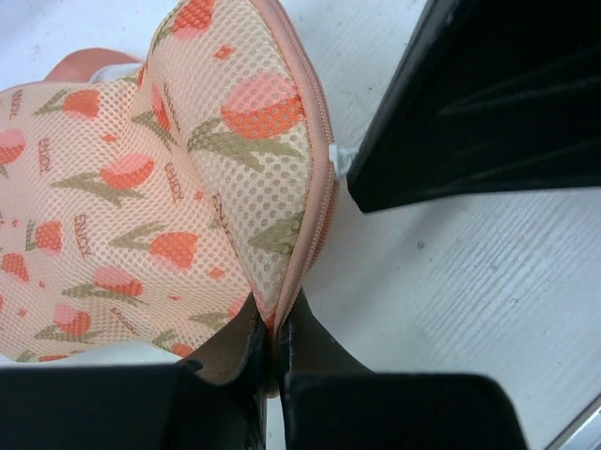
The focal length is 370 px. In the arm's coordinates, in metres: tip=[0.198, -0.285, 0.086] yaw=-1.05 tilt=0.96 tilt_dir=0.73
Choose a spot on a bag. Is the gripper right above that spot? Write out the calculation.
Bag: at (167, 189)
Going straight down, the gripper lands at: (327, 279)
Gap right in the picture ≈ -0.065 m
Gap up in the picture ≈ 0.045 m
Picture right, in the arm's axes = (cos(yaw), sin(yaw)) = (cos(-1.05), sin(-1.05)) = (0.498, -0.867)
Picture up, in the arm's axes = (-sin(yaw), cos(yaw)) = (0.867, 0.498)
Move = gap right × picture right + gap up × picture up = -0.065 × (0.498, -0.867) + 0.045 × (0.867, 0.498) = (0.007, 0.079) m
Goal = tip + move = (0.198, -0.285) + (0.007, 0.079) = (0.205, -0.206) m
Distance to move = √(0.007² + 0.079²) = 0.079 m
Lined up (within 0.02 m)? 0.079 ≥ 0.02, so no
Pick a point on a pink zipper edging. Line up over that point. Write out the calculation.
Pink zipper edging: at (274, 16)
Going straight down, the gripper lands at: (327, 279)
Gap right in the picture ≈ 0.006 m (measured in the arm's xy plane; from this camera angle, the point appears left of the landing spot)
Gap up in the picture ≈ 0.093 m
Picture right, in the arm's axes = (cos(yaw), sin(yaw)) = (cos(-1.05), sin(-1.05)) = (0.498, -0.867)
Picture up, in the arm's axes = (-sin(yaw), cos(yaw)) = (0.867, 0.498)
Move = gap right × picture right + gap up × picture up = 0.006 × (0.498, -0.867) + 0.093 × (0.867, 0.498) = (0.084, 0.041) m
Goal = tip + move = (0.198, -0.285) + (0.084, 0.041) = (0.282, -0.244) m
Distance to move = √(0.084² + 0.041²) = 0.093 m
Lined up before moving (within 0.02 m)? 0.093 ≥ 0.02, so no
